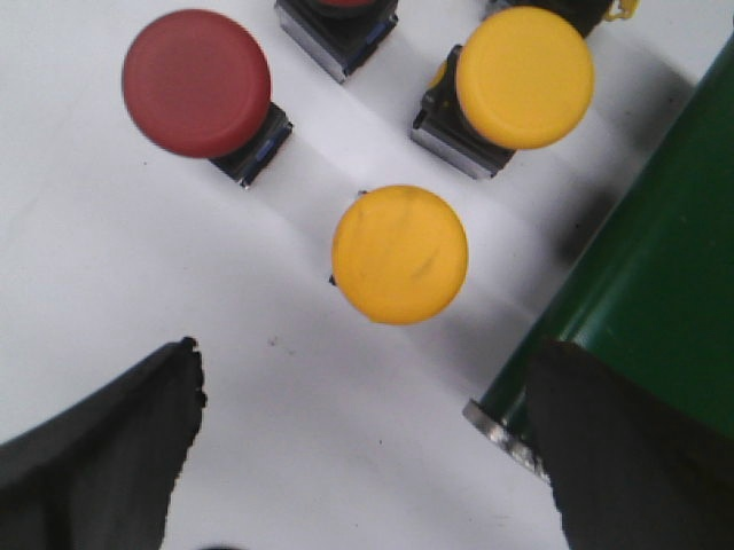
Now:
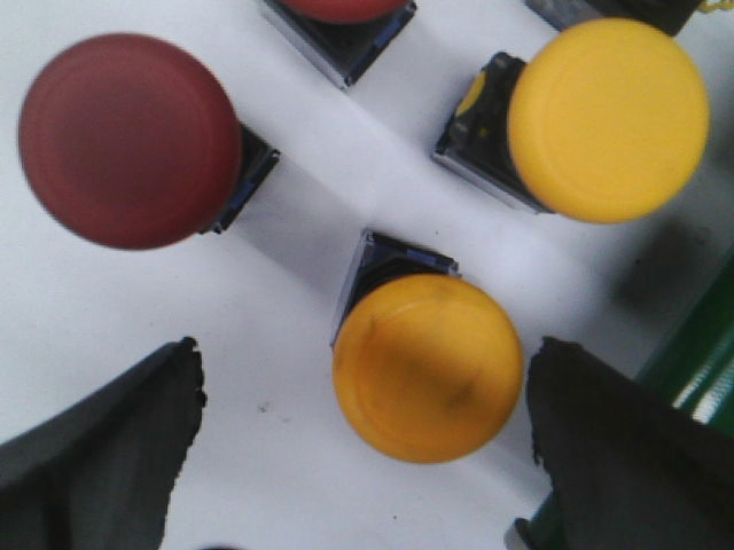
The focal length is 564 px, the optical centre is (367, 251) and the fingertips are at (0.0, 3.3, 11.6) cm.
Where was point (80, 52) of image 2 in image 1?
[168, 20]
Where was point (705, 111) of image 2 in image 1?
[590, 70]
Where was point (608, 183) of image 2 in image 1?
[526, 118]
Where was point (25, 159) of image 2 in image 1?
[127, 90]
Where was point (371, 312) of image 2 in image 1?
[359, 207]
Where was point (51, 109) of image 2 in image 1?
[146, 56]
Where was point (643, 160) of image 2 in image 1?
[549, 102]
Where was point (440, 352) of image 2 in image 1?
[408, 237]
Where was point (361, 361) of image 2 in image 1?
[352, 243]
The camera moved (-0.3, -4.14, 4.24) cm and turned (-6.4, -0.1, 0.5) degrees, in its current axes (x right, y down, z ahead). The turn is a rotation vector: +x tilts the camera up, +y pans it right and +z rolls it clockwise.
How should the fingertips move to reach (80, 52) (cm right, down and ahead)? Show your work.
In image 1: (168, 20)
Lens distortion: small
With the camera's turn undone = (168, 20) rotated by (6.4, 0.1, -0.5) degrees = (156, -55)
Parallax in y = -55 - 52 = -107 px
Pixels from centre = -55 - 251 = -306 px
Depth = (focal length × move down - pixels from centre × move ahead) / parallax = (564 × (-4.14) - (-306) × 4.24) / (-107) = (-2334.96 - (-1297.44)) / (-107) = -1037.52 / (-107) = 9.7 cm
Right of the camera = (x - centre x) × depth / focal length = (80 - 367) × 9.7 / 564 = -4.9 cm
Down from the camera = (y - centre y) × depth / focal length = (52 - 251) × 9.7 / 564 = -3.4 cm
From the fingertips = (right, down, depth) - fingertips = (-4.9, -3.4, 9.7) - (0.0, 3.3, 11.6) = (-4.9, -6.7, -1.9) cm
Between the fingers? no
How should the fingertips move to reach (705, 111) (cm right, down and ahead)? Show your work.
In image 1: (590, 70)
Lens distortion: small
With the camera's turn undone = (590, 70) rotated by (6.4, 0.1, -0.5) degrees = (599, -5)
Parallax in y = -5 - 111 = -116 px
Pixels from centre = -5 - 251 = -256 px
Depth = (focal length × move down - pixels from centre × move ahead) / parallax = (564 × (-4.14) - (-256) × 4.24) / (-116) = (-2334.96 - (-1085.44)) / (-116) = -1249.52 / (-116) = 10.8 cm
Right of the camera = (x - centre x) × depth / focal length = (705 - 367) × 10.8 / 564 = 6.5 cm
Down from the camera = (y - centre y) × depth / focal length = (111 - 251) × 10.8 / 564 = -2.7 cm
From the fingertips = (right, down, depth) - fingertips = (6.5, -2.7, 10.8) - (0.0, 3.3, 11.6) = (6.5, -6.0, -0.8) cm
Between the fingers? no
